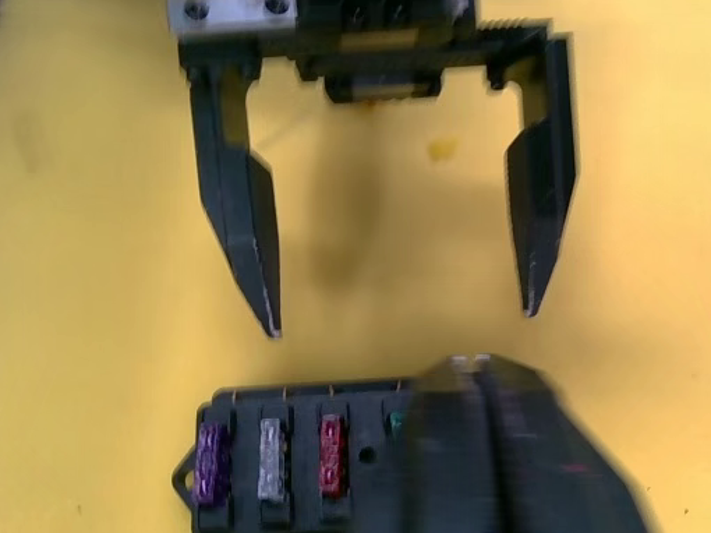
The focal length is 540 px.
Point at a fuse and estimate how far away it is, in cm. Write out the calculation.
Pixel: (332, 444)
Edges: (333, 415), (333, 497)
Apparent size = 497 - 415 = 82 px
Actual size ≈ 2.0 cm
Depth = focal length · actual size / apparent size = 540 · 2.0 / 82 = 13.2 cm
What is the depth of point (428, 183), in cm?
19.9
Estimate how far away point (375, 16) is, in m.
0.128
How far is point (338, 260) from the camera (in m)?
0.186
